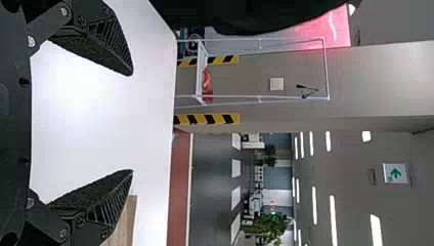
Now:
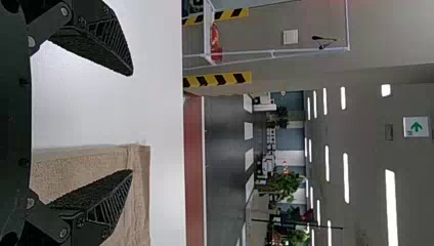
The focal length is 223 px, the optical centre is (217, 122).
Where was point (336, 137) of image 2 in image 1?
[323, 179]
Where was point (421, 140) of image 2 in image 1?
[400, 186]
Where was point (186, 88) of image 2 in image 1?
[176, 125]
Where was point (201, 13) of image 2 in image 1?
[195, 57]
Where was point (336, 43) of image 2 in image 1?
[317, 93]
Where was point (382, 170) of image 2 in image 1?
[368, 215]
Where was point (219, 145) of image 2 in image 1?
[206, 181]
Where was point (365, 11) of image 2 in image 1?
[343, 67]
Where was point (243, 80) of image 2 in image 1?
[231, 121]
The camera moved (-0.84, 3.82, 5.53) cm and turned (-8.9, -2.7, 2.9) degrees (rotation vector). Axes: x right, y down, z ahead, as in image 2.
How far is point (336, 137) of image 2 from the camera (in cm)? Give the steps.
Match in image 1: (323, 179)
Lens distortion: small
Corrected for the turn = (323, 179) rotated by (8.9, 2.7, -2.9) degrees = (335, 139)
Shift in y = 139 − 137 = 2 px, too small to triangulate
Depth by eye ≈ 677.9 cm
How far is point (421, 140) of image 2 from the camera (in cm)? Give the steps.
Match in image 1: (400, 186)
Lens distortion: small
Corrected for the turn = (400, 186) rotated by (8.9, 2.7, -2.9) degrees = (415, 142)
Shift in x = 415 − 421 = -6 px, too small to triangulate
Depth by eye ≈ 268.3 cm
